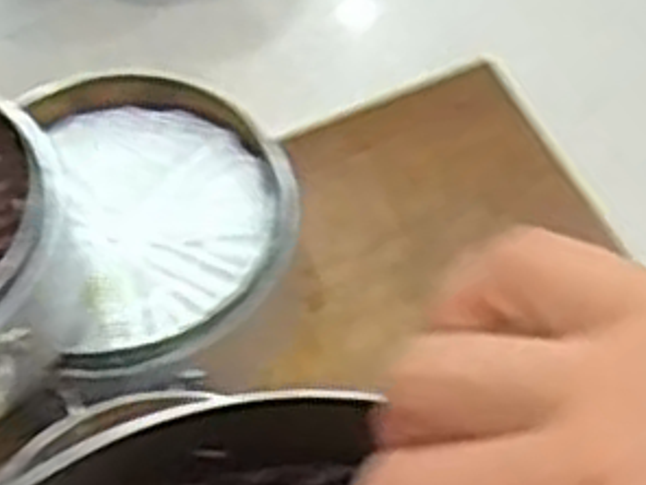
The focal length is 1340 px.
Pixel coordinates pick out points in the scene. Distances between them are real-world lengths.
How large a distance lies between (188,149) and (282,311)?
0.107 m

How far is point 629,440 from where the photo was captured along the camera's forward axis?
0.673 feet

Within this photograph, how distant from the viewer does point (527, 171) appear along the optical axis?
2.645 ft

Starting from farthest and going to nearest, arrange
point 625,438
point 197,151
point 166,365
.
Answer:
point 197,151
point 166,365
point 625,438

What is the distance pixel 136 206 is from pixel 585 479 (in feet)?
1.871

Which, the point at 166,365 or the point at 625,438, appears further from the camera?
the point at 166,365

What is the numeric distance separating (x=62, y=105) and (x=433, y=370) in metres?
0.597

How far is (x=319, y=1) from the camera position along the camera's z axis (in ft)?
6.302

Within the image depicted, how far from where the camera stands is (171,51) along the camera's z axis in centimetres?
192.1

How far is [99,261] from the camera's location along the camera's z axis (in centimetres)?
73.6

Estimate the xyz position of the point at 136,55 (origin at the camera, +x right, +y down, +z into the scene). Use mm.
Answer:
(-264, -264, 1915)

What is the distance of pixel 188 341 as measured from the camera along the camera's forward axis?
0.697 meters

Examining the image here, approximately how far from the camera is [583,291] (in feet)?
0.772

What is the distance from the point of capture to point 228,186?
755 mm

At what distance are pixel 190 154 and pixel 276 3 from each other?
119.9cm

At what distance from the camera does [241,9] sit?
1.928 metres

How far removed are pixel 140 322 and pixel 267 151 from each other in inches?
4.76

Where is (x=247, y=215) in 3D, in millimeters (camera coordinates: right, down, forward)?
(-41, -15, 745)

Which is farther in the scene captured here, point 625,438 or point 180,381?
point 180,381

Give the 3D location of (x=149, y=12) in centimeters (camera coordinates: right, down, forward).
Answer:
(-24.8, -33.0, 194.1)

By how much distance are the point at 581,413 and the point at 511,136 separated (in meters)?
0.620

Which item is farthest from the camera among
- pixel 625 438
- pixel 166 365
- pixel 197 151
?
pixel 197 151
